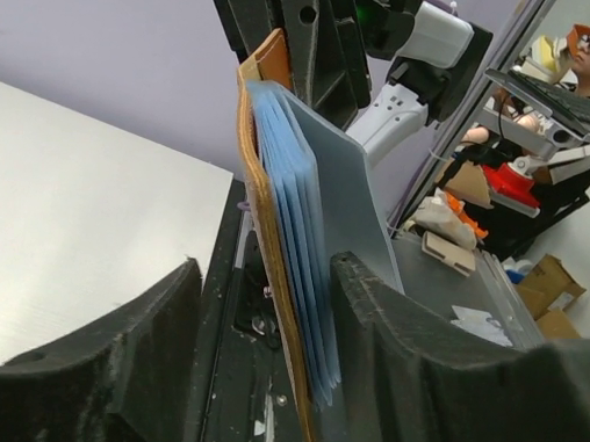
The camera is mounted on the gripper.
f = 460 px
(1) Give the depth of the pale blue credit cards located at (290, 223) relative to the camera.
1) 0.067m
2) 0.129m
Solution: 2
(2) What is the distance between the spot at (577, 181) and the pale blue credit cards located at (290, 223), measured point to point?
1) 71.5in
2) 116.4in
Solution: 1
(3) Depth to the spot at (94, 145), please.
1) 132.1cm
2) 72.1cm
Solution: 2
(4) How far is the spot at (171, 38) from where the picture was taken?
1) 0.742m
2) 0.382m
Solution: 1
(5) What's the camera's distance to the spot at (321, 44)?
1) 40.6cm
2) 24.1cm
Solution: 2
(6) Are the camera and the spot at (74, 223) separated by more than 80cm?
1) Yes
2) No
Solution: 2
